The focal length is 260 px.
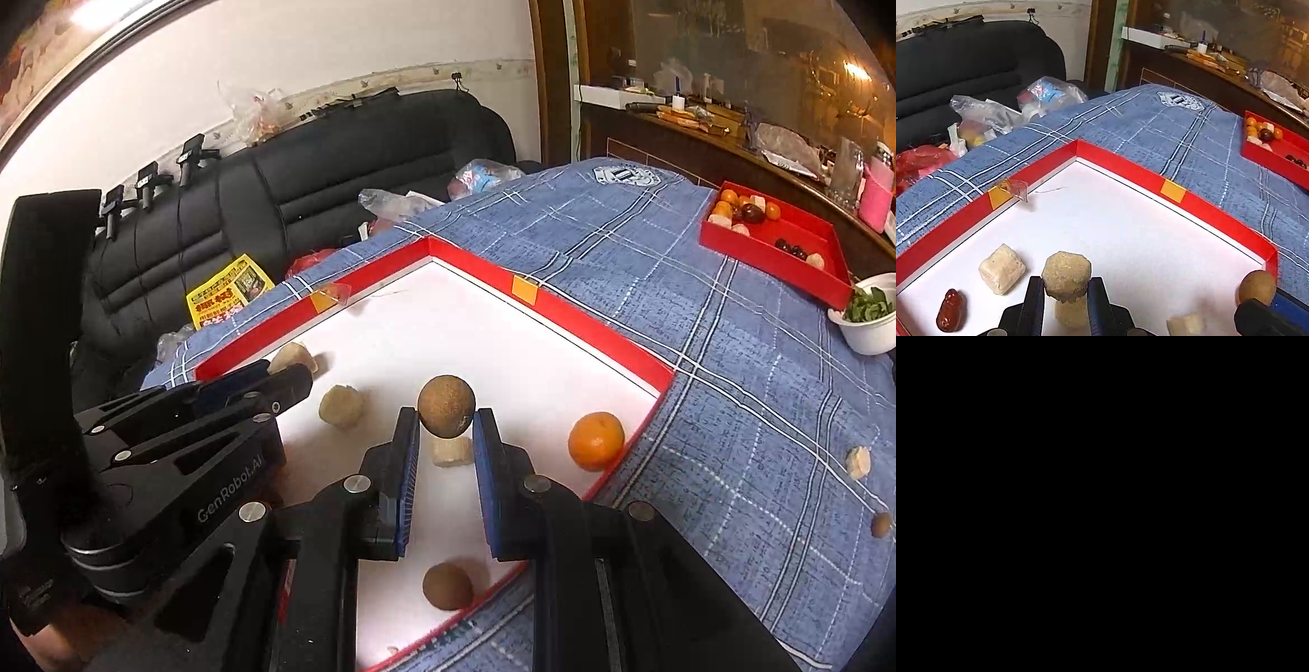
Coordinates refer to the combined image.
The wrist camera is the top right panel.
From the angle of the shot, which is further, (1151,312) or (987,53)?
(987,53)

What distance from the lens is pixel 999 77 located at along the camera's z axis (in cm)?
100.9

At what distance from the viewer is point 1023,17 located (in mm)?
1146

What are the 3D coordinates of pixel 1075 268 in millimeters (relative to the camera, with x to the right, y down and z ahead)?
(-12, 46, 112)

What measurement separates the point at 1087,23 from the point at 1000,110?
3.331 feet

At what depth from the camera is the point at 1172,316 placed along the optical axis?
0.165 meters

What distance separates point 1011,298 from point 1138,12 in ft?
3.998

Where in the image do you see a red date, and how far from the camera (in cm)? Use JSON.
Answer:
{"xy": [950, 310], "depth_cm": 12.2}

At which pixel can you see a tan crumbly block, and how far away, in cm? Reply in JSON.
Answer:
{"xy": [1066, 274], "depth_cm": 10.9}

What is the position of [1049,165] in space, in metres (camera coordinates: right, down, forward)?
(-0.055, -0.002, 0.268)

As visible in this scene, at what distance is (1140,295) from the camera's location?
6.97 inches

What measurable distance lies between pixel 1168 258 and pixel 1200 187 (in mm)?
135

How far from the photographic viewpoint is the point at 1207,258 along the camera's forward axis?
8.73 inches

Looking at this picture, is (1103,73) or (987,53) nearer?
(987,53)

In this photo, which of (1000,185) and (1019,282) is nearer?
(1019,282)

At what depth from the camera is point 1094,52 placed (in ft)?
4.283

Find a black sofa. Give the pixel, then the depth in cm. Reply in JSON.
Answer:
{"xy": [911, 88], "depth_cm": 73.7}

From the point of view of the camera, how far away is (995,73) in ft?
3.256

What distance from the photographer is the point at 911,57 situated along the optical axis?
72.1 cm

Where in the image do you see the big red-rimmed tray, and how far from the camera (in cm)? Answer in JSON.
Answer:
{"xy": [1118, 164], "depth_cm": 28.8}

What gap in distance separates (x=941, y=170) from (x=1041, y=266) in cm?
16.9
